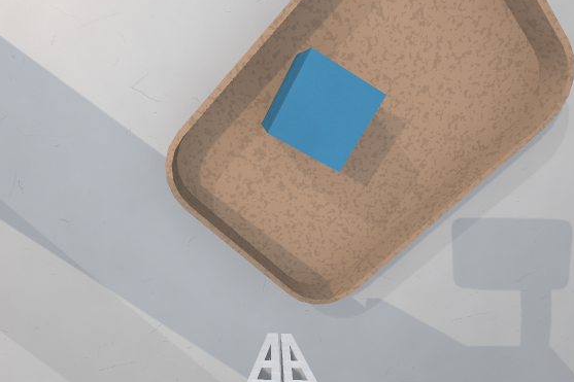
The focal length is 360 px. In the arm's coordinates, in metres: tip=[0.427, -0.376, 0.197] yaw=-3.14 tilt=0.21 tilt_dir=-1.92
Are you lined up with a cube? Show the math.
Cube: at (322, 108)
Going straight down, the gripper lands at: (259, 229)
Offset right in the picture ≈ 0.022 m
Offset up in the picture ≈ 0.070 m
Picture right, in the arm's axes = (cos(yaw), sin(yaw)) = (cos(-3.14), sin(-3.14)) = (-1.000, -0.002)
Picture up, in the arm's axes = (-sin(yaw), cos(yaw)) = (0.002, -1.000)
Move = offset right × picture right + offset up × picture up = 0.022 × (-1.000, -0.002) + 0.070 × (0.002, -1.000) = (-0.022, -0.070) m
Target = tip + move = (0.427, -0.376) + (-0.022, -0.070) = (0.405, -0.446) m
Length of the move = √((-0.022)² + (-0.070)²) = 0.073 m
Lined up (within 0.02 m)? 0.073 ≥ 0.02, so no
